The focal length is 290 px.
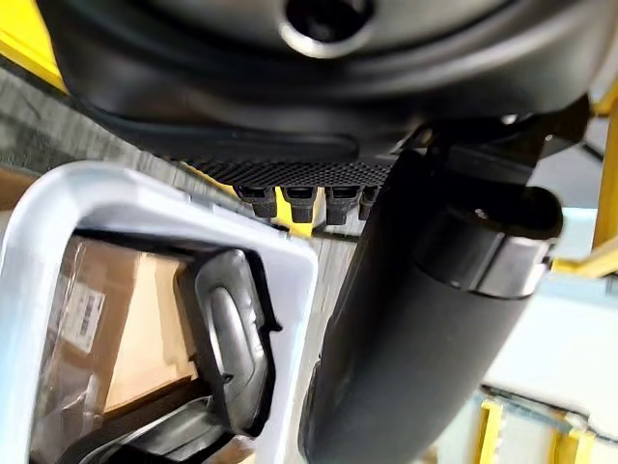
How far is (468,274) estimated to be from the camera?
0.069 m

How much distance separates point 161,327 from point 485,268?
0.385 metres

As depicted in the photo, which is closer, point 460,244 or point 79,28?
point 79,28

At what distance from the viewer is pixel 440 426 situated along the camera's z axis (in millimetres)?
98

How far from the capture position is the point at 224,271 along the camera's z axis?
394mm

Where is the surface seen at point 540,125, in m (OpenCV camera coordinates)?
(0.046, -0.025, 0.062)

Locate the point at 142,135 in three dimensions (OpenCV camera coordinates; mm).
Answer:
(-38, -23, 62)

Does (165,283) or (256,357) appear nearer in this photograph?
(165,283)

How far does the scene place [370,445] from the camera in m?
0.105

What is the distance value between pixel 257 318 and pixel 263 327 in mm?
24

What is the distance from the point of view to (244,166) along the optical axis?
9.2 centimetres

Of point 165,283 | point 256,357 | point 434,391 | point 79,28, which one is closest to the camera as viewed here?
point 79,28

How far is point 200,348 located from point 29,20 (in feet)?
1.435

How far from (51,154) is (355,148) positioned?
0.688 meters

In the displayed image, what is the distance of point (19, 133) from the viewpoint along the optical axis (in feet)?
1.570

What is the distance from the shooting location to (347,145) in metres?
0.063

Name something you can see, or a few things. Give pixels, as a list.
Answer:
- cardboard box [117,330]

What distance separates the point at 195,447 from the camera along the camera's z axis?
1.253 ft
